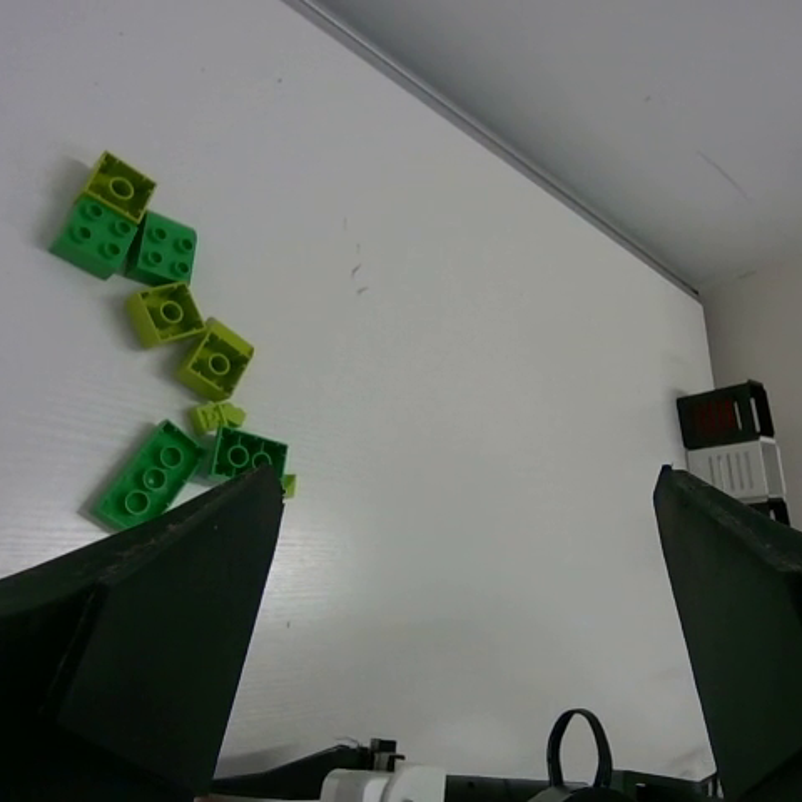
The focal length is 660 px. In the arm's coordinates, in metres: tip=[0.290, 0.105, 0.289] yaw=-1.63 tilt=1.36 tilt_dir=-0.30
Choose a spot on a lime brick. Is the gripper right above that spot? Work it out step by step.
Lime brick: pixel (162, 313)
Spot straight below the gripper: (66, 586)
Offset right in the image ≈ 0.016 m
Offset up in the image ≈ 0.160 m
Image right, in the arm's axes = (cos(yaw), sin(yaw)) = (cos(-1.63), sin(-1.63)) = (-0.059, -0.998)
Image up, in the arm's axes = (-sin(yaw), cos(yaw)) = (0.998, -0.059)
Move = offset right · image right + offset up · image up = 0.016 · (-0.059, -0.998) + 0.160 · (0.998, -0.059) = (0.159, -0.025) m
Goal = tip + move = (0.290, 0.105) + (0.159, -0.025) = (0.449, 0.080) m
Length of the move = √(0.159² + (-0.025)²) = 0.161 m
Lined up (within 0.02 m)? 0.161 ≥ 0.02, so no
